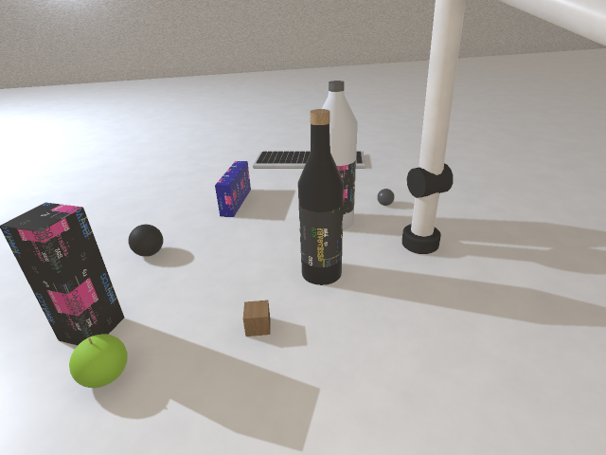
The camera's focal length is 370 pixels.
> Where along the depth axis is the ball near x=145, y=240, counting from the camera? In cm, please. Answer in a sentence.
The ball near x=145, y=240 appears at a camera distance of 73.4cm.
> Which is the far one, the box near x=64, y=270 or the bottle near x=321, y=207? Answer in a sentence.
When the box near x=64, y=270 and the bottle near x=321, y=207 are compared by camera distance, the farther is the bottle.
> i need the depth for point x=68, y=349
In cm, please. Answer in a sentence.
Along the camera's viewing axis, point x=68, y=349 is 56.2cm out.
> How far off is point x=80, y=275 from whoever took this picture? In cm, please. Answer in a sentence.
The depth of point x=80, y=275 is 51.9cm.
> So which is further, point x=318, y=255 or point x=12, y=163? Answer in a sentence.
Between point x=318, y=255 and point x=12, y=163, the greater distance from the camera belongs to point x=12, y=163.
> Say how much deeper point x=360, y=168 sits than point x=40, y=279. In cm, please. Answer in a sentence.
Relative to the camera, point x=360, y=168 is deeper than point x=40, y=279 by 65.2cm.
